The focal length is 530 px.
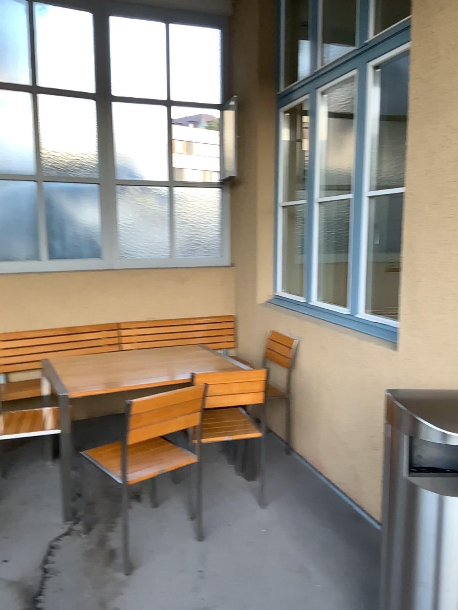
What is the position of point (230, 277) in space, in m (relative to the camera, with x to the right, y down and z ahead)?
(0.02, -0.26, 4.97)

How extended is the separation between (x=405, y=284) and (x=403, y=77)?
4.35ft

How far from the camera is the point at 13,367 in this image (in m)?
4.21

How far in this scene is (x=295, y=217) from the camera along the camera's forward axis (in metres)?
4.53

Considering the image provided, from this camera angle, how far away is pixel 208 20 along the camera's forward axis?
4670 millimetres

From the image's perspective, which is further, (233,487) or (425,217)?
(233,487)

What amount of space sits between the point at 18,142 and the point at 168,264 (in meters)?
1.60

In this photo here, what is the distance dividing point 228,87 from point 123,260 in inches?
70.1

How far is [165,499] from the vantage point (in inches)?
124

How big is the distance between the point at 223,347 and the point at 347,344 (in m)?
1.91

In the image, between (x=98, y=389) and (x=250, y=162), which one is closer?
(x=98, y=389)

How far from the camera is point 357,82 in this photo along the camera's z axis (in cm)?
311

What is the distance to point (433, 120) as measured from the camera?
2324mm

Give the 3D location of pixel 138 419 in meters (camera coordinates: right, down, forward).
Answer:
(-0.41, 0.53, 2.44)

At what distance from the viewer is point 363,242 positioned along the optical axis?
3.26 m

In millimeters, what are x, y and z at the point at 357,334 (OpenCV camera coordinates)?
(750, 174, 3080)

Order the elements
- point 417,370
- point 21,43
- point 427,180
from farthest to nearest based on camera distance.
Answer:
point 21,43 → point 417,370 → point 427,180

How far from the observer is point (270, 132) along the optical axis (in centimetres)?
431

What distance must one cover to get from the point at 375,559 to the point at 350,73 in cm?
273

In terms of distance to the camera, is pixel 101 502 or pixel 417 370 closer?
pixel 417 370

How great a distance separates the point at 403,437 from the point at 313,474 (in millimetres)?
1897

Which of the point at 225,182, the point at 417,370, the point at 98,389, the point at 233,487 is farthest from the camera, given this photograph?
the point at 225,182

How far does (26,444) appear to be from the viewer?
3.91m
